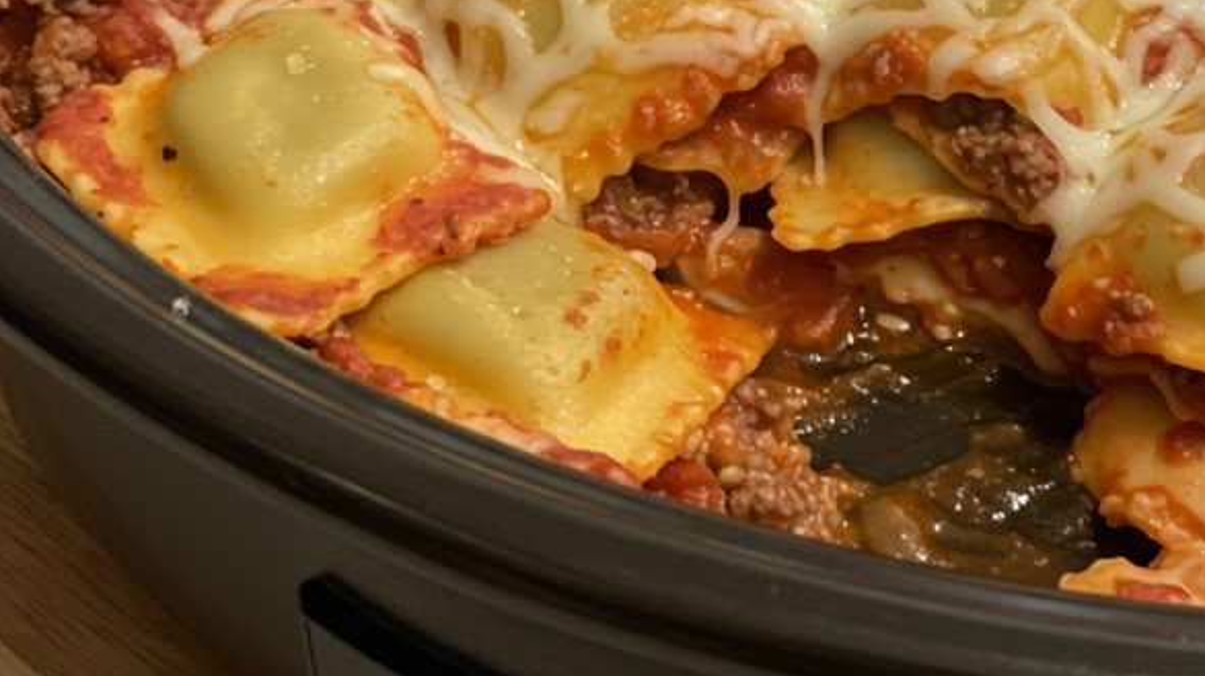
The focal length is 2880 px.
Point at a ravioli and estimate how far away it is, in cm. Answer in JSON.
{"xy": [284, 167], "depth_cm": 36.5}
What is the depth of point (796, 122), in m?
0.396
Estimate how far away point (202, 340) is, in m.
0.293
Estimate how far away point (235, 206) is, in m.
0.365
